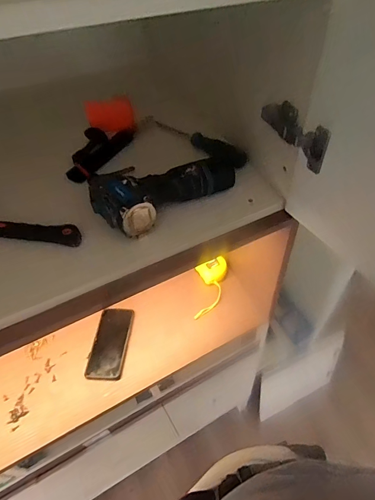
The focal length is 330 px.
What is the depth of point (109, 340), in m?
0.766
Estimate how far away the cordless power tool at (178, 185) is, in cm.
49.3
